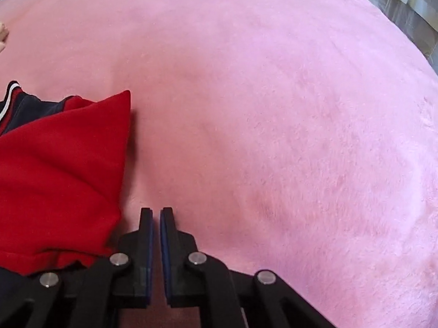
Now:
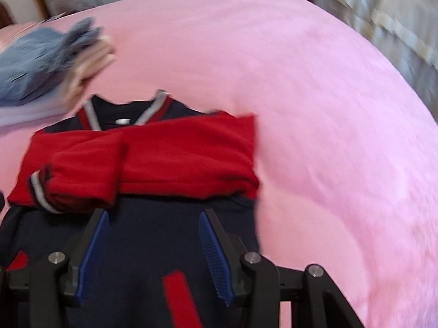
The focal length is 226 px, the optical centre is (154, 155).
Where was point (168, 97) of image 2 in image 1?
[15, 93]
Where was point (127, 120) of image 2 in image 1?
out of view
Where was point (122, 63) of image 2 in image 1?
[6, 50]
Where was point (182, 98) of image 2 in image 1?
[45, 84]
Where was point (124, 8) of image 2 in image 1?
out of view
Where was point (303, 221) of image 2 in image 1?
hidden
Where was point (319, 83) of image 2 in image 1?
[263, 19]
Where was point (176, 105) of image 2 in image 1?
[24, 101]
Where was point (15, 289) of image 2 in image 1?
on the gripper
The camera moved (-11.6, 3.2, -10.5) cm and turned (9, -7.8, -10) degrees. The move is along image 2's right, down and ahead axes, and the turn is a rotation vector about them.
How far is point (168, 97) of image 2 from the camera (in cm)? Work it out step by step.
Match in image 1: (15, 93)
Lens distortion: too large to triangulate
Depth by eye ≈ 31.3 cm
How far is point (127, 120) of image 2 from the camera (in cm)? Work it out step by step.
Match in image 1: out of view, so can't triangulate
Depth by eye ≈ 32.1 cm
